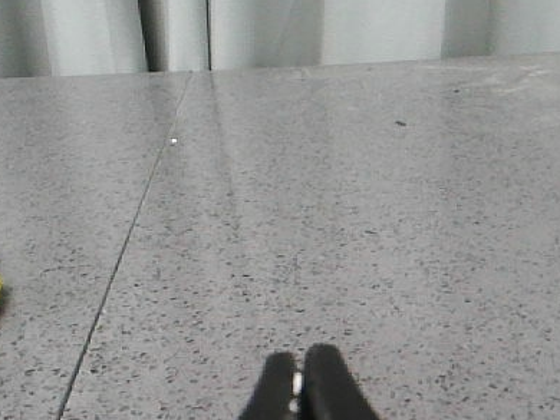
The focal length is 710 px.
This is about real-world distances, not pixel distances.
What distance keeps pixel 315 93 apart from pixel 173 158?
0.169m

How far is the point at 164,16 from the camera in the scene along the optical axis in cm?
66.6

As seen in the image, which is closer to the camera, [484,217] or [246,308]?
[246,308]

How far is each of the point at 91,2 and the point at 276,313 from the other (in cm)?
45.8

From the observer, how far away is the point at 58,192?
1.374ft

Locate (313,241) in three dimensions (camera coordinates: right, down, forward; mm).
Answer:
(17, 16, 347)

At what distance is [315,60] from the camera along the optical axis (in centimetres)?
71.0

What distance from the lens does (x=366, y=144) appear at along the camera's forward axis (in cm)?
47.2

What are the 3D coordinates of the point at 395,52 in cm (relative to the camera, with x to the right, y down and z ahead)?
(11.3, -15.5, 69.2)

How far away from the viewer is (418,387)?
0.803 ft

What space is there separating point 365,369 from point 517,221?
144mm

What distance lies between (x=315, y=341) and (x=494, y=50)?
525 millimetres

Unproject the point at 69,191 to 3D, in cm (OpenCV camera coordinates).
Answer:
(-12.4, -1.1, 42.0)

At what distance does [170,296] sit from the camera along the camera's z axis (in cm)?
30.8

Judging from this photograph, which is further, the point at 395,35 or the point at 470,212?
the point at 395,35

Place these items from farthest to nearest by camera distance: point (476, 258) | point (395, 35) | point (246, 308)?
point (395, 35) → point (476, 258) → point (246, 308)

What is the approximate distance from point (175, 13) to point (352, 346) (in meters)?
0.469

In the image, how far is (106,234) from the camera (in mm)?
366

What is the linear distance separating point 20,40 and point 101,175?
0.323 meters

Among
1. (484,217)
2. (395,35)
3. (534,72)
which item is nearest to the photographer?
(484,217)

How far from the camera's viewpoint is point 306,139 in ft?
1.586

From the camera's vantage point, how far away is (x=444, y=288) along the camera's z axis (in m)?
0.302

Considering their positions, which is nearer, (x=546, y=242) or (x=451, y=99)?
(x=546, y=242)
